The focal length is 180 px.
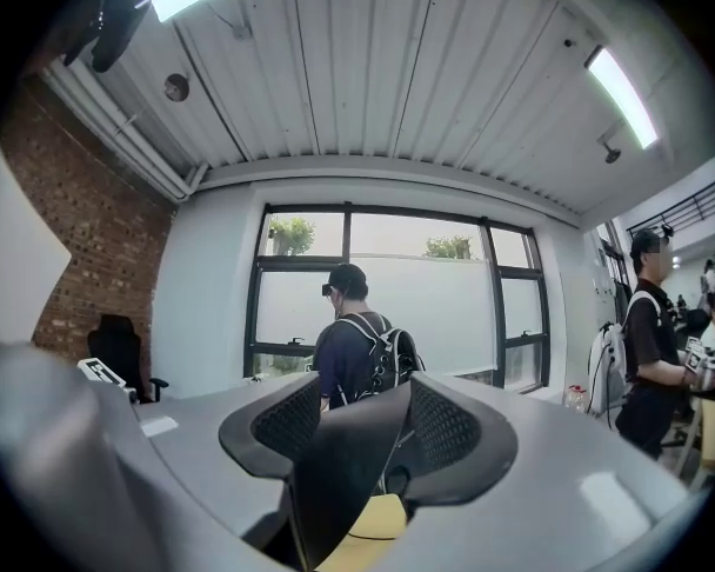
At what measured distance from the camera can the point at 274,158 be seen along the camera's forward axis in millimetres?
1492

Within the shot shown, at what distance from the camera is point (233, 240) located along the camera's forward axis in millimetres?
1447

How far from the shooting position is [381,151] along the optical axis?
1470 millimetres

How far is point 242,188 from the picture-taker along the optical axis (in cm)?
156.7

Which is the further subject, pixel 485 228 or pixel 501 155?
pixel 485 228

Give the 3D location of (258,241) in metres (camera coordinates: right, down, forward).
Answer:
(-1.033, -0.457, 1.686)

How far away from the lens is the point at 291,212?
1.83 metres

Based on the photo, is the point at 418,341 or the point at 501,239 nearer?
the point at 418,341

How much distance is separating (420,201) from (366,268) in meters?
0.95

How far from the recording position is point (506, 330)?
1626mm

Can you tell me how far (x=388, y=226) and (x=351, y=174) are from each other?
26.08 inches

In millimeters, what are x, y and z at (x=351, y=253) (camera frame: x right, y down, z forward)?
(-65, -325, 1760)

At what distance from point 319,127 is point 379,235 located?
1.18 meters

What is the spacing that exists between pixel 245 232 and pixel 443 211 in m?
2.14

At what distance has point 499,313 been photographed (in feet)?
5.30

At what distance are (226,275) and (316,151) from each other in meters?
1.44

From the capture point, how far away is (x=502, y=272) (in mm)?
1724

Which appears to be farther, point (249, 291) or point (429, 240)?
point (429, 240)

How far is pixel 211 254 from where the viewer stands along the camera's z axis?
141.4cm

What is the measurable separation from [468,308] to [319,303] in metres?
1.54

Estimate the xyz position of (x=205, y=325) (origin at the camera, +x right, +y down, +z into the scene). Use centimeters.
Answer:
(-135.4, 34.9, 128.5)
